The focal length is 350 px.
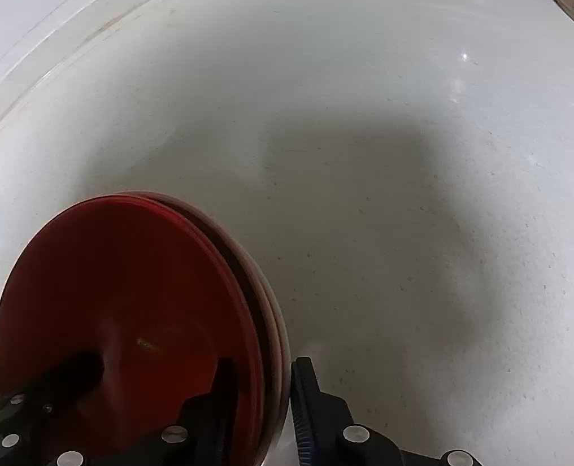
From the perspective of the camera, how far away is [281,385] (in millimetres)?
89

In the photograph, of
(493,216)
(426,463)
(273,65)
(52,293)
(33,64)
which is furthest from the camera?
(33,64)

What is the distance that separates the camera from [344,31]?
22.9 cm

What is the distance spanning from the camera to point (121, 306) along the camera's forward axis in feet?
0.460

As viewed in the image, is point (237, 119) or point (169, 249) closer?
point (169, 249)

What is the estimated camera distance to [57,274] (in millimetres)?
125

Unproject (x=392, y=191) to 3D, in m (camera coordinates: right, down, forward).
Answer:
(0.055, -0.022, 0.175)

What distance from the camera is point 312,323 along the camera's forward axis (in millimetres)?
159

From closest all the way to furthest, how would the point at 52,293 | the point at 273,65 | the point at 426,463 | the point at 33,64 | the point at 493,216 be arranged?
the point at 426,463 → the point at 52,293 → the point at 493,216 → the point at 273,65 → the point at 33,64

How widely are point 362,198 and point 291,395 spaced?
0.111 metres

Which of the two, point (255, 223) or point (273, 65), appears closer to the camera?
point (255, 223)

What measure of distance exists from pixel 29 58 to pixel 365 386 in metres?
0.468

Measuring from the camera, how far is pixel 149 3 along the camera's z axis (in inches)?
12.57

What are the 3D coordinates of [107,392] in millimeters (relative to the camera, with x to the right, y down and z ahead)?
(-83, 72, 133)

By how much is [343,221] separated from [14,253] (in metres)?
0.261

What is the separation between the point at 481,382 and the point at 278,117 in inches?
7.26

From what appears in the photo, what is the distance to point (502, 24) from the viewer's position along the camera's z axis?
0.209 m

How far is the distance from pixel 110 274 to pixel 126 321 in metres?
0.023

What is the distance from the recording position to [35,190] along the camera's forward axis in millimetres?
246

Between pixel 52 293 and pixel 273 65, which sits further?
pixel 273 65

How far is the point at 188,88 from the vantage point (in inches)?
9.39

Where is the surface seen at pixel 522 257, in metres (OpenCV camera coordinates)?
(0.121, 0.009, 0.148)

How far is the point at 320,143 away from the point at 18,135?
336 millimetres
